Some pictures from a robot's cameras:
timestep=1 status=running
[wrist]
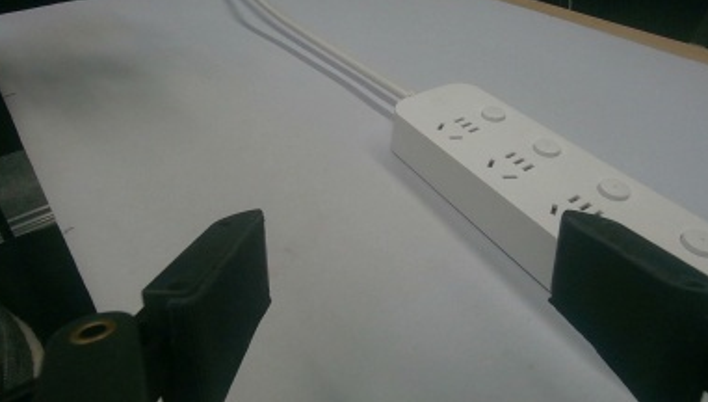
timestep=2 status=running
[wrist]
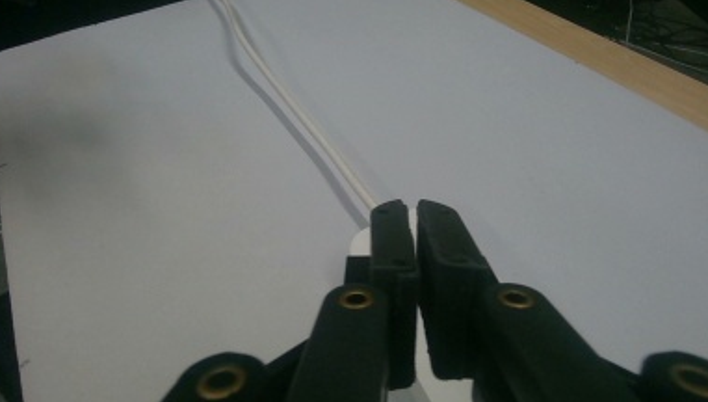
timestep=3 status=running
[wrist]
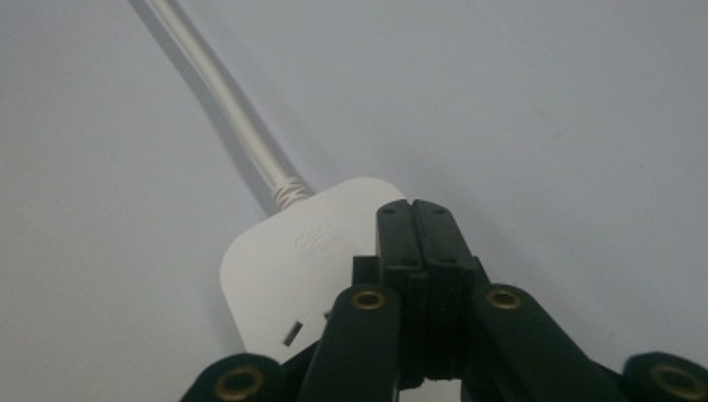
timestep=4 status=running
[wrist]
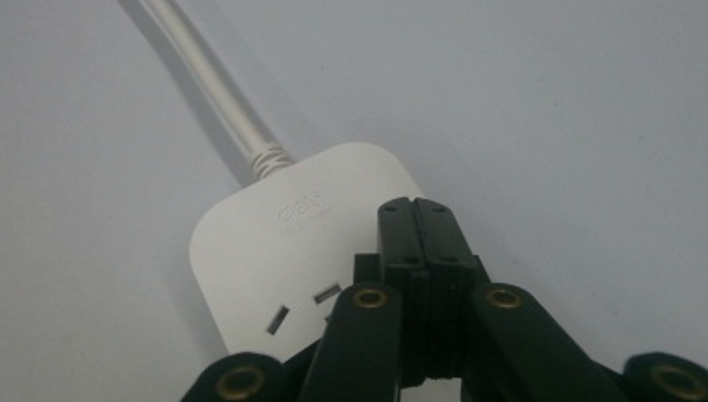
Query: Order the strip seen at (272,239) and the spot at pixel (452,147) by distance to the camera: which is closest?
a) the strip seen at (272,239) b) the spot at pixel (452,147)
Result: a
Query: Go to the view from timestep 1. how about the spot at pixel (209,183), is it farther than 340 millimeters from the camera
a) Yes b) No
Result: b
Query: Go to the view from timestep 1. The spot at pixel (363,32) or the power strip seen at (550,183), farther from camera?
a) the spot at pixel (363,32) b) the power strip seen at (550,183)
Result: a
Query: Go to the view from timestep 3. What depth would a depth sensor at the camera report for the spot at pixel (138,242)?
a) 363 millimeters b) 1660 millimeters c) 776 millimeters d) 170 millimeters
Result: d
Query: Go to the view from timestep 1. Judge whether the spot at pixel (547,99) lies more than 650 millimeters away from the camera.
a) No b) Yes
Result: a
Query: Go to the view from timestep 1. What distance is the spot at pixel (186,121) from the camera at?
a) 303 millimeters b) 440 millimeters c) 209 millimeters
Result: a
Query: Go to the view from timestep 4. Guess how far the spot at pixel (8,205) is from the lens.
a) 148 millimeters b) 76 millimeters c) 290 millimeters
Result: a
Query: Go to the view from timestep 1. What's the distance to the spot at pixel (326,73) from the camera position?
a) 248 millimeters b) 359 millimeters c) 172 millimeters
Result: b
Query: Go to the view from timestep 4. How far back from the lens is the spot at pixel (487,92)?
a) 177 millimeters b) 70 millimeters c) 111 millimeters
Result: a
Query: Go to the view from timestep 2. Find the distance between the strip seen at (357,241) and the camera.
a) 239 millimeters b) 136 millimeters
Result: a
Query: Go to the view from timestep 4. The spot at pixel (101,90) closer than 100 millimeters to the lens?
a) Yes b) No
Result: b
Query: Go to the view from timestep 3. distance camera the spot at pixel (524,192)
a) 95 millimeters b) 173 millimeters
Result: b
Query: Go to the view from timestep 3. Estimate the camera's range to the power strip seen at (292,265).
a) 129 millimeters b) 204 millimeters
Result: a
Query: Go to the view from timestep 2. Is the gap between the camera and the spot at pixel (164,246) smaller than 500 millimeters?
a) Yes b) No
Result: a
